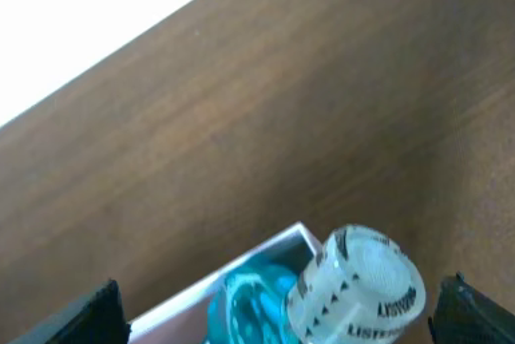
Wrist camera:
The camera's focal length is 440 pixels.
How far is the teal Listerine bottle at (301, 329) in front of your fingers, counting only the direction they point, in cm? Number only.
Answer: 1.8
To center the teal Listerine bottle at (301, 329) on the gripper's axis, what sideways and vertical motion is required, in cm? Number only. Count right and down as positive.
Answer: 0.6, 2.9
